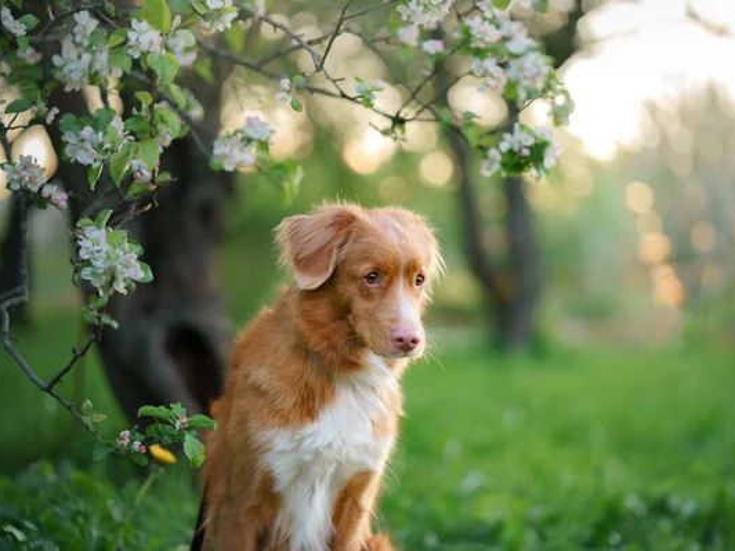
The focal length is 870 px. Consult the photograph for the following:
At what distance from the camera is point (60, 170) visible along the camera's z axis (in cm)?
472

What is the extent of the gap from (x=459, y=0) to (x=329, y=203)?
1.08m

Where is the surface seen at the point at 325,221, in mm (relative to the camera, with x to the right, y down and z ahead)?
(-159, -204, 3301)

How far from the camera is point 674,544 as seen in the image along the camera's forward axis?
15.2 ft

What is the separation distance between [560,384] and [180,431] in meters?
9.18

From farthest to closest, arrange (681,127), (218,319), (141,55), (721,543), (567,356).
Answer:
(681,127) > (567,356) > (218,319) > (721,543) > (141,55)

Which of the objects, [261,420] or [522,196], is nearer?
[261,420]

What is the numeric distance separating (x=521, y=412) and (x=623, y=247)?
2179 cm

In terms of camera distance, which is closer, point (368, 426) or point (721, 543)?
point (368, 426)

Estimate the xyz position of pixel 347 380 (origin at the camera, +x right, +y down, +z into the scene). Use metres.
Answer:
(-0.08, 0.39, 3.28)

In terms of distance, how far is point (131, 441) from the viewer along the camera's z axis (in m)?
2.82

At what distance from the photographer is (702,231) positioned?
2307 centimetres

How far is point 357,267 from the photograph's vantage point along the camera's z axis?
319cm

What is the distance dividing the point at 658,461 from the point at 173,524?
14.7 ft

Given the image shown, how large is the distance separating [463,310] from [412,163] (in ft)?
42.0

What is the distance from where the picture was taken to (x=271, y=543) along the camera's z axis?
3274mm

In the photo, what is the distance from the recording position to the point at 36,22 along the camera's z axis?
9.60ft

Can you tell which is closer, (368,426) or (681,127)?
(368,426)

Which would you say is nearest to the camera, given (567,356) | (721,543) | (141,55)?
(141,55)

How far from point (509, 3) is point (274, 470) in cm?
184

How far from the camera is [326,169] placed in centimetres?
1046

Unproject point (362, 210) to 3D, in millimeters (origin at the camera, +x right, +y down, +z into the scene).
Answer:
(-19, -254, 3413)

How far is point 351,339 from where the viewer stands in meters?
3.23
